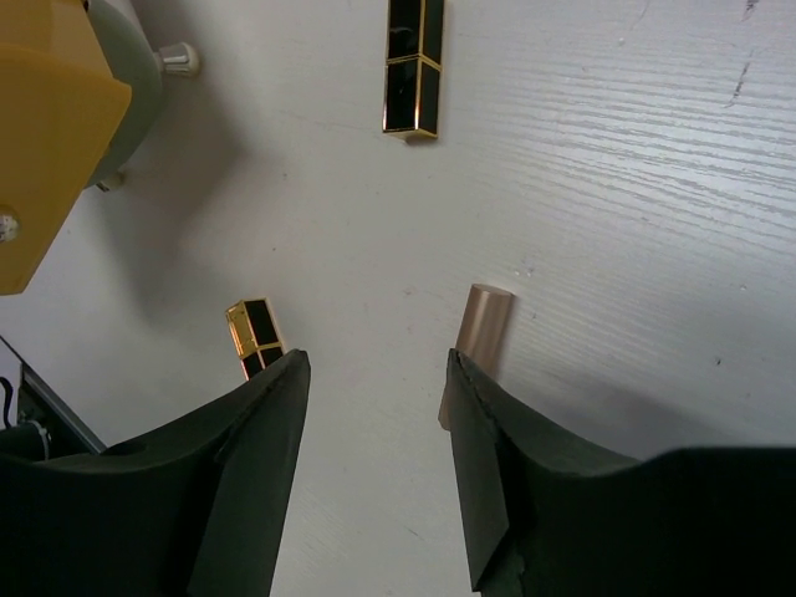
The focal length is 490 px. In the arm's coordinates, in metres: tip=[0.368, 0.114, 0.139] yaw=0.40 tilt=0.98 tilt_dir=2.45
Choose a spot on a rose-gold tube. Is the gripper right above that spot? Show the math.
Rose-gold tube: at (488, 310)
Where the gripper would land: (522, 327)
Offset right in the image ≈ -0.013 m
Offset up in the image ≈ 0.009 m
Image right, in the arm's axes = (cos(yaw), sin(yaw)) = (cos(0.40), sin(0.40)) = (0.921, 0.389)
Image up, in the arm's axes = (-sin(yaw), cos(yaw)) = (-0.389, 0.921)
Move = offset right × image right + offset up × image up = -0.013 × (0.921, 0.389) + 0.009 × (-0.389, 0.921) = (-0.015, 0.003) m
Goal = tip + move = (0.368, 0.114) + (-0.015, 0.003) = (0.353, 0.117) m
Length of the move = √((-0.015)² + 0.003²) = 0.015 m
Lined up (within 0.02 m)? 0.015 < 0.02, so yes
